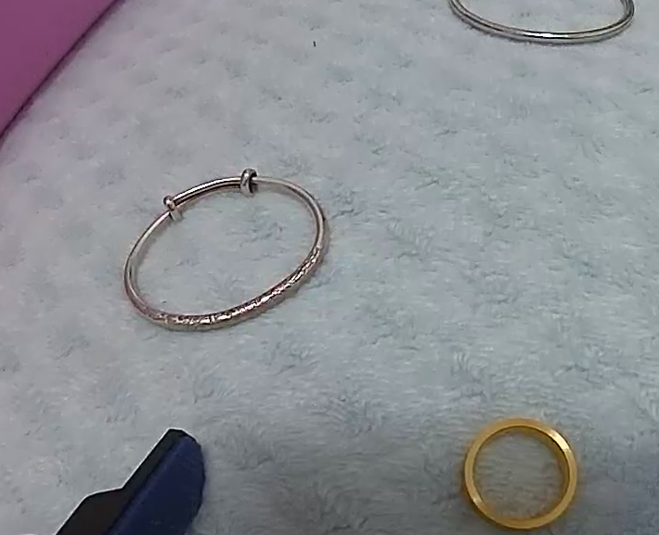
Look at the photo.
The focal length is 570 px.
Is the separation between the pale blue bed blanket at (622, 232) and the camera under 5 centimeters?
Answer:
nope
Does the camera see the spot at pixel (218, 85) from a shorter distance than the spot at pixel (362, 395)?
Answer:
nope
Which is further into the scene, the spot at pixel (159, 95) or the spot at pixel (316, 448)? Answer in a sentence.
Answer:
In this photo, of the spot at pixel (159, 95) and the spot at pixel (316, 448), the more distant one is the spot at pixel (159, 95).
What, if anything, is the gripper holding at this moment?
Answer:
The visible part of the gripper does not appear to be holding anything.
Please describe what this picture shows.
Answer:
The picture shows a silver-coloured adjustable bangle, a gold-coloured ring and part of another silver-coloured loop on a pale, fluffy fabric, with a pink object at the upper left and a dark blue and black gripper tip at the lower left.
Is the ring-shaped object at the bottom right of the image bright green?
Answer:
No, the ring-shaped object at the bottom right is gold-coloured.
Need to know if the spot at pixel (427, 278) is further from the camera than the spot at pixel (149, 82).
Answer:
nope
